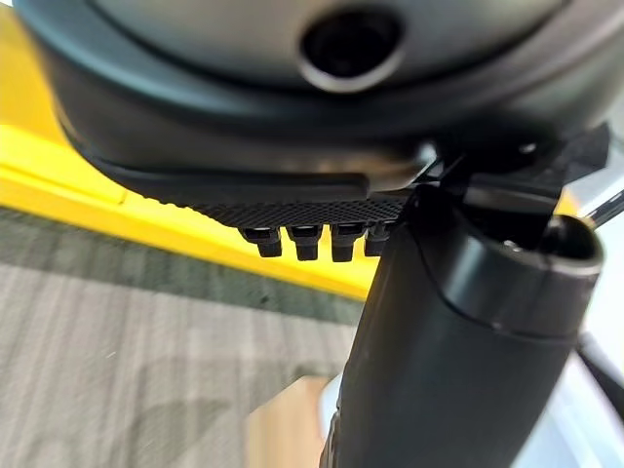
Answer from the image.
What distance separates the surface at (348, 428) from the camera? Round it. Roughly 3 inches from the viewpoint.
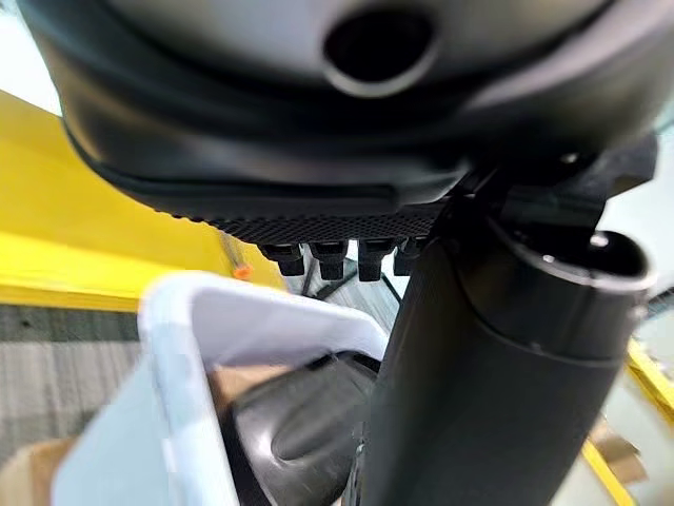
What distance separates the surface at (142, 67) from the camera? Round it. Roughly 2 inches from the viewpoint.
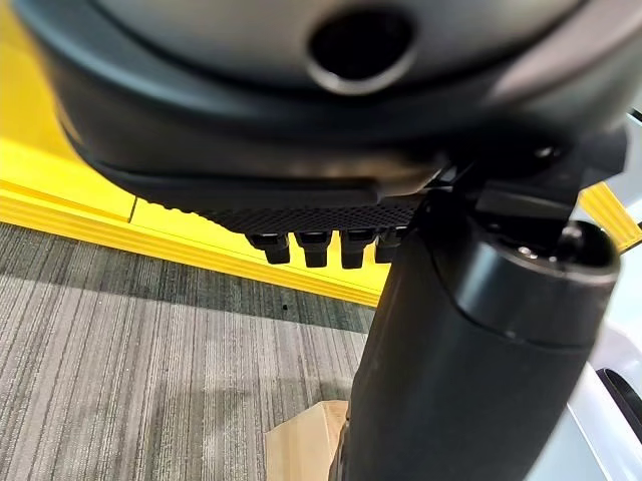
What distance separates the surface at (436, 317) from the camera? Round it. Roughly 3 inches from the viewpoint.
